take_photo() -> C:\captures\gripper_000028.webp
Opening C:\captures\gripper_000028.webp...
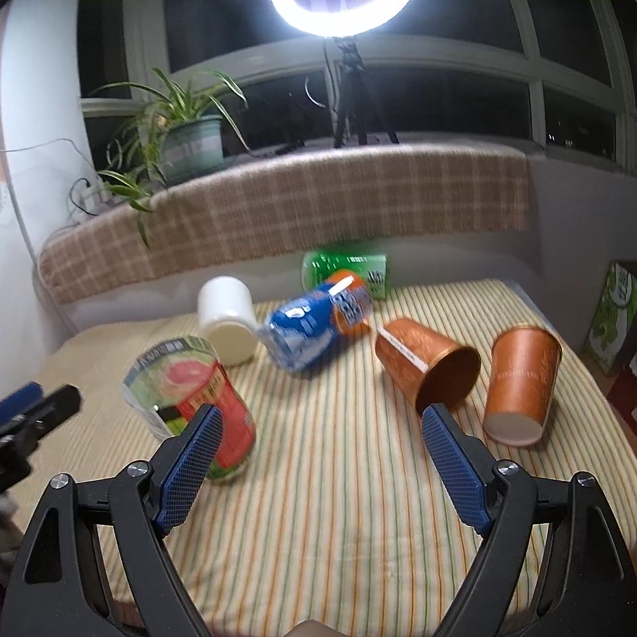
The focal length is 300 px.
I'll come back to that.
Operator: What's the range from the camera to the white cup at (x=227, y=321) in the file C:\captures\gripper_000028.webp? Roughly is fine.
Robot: I'd estimate 12 in.
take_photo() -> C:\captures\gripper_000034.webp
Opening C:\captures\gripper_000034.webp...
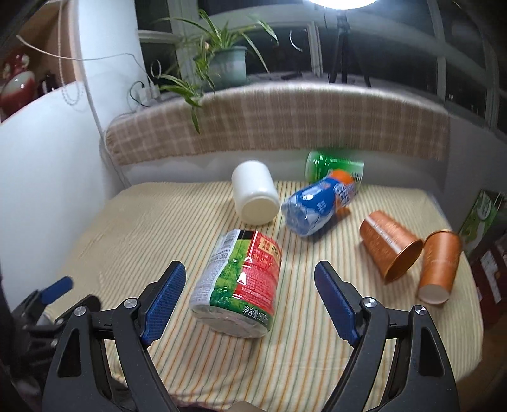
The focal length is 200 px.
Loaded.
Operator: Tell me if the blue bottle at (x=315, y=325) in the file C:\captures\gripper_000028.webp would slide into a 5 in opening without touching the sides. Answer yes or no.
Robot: yes
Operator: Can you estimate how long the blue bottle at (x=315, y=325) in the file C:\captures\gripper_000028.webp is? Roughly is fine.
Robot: Around 5 in, longest side.
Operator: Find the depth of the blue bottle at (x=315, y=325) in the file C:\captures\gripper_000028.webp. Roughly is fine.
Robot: The blue bottle at (x=315, y=325) in the file C:\captures\gripper_000028.webp sits about 12 in away.
